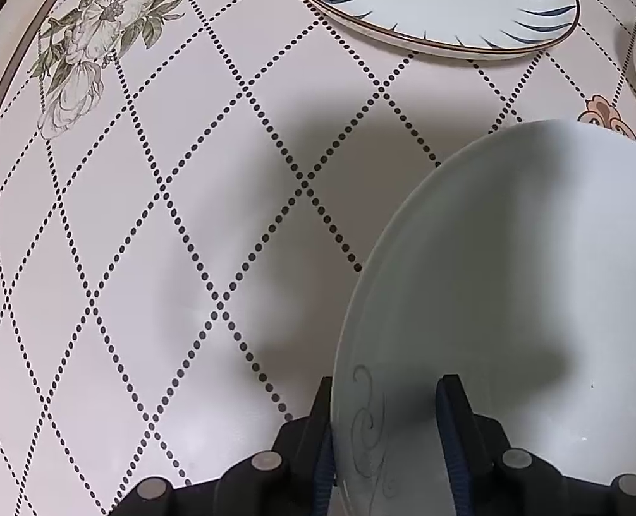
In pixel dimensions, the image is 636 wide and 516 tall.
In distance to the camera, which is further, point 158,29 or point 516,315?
point 158,29

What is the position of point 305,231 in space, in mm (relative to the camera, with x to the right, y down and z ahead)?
(-5, -11, 158)

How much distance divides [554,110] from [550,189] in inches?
2.79

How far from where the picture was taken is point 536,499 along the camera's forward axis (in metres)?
0.05

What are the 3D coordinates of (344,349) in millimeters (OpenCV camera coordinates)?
(7, 23, 97)

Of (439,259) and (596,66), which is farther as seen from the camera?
(596,66)

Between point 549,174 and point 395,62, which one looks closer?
point 549,174

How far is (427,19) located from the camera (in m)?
0.18

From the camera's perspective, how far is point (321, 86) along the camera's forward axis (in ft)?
0.57

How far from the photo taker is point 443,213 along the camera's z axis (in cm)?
11.3

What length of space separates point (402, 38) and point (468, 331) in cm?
14.1

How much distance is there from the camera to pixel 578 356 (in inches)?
5.11

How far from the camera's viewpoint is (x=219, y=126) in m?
0.17

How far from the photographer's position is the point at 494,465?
64 mm

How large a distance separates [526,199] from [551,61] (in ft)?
0.39

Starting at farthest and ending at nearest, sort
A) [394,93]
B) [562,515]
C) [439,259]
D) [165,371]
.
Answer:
[394,93]
[165,371]
[439,259]
[562,515]

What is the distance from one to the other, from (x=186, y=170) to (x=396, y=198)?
0.10 m

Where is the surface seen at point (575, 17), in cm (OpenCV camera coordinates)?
(15.0, -15.7, 16.7)

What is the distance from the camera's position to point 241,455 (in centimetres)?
13.9

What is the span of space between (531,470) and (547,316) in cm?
8.9

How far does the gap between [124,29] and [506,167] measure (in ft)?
0.78

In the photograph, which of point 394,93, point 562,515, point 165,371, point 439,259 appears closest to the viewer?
point 562,515

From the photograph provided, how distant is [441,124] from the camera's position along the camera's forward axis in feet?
0.55
